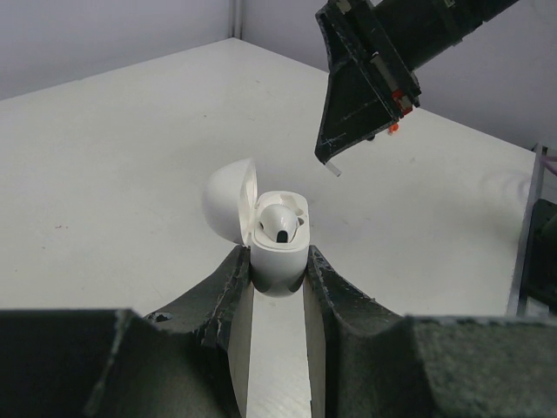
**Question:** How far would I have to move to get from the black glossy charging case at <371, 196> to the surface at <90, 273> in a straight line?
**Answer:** I don't see any black glossy charging case in this image.

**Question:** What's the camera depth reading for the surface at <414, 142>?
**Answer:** ~0.567 metres

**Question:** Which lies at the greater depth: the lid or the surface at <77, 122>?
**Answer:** The surface at <77, 122>

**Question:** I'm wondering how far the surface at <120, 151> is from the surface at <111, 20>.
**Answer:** ~0.321 metres

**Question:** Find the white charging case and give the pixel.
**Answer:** <278, 252>

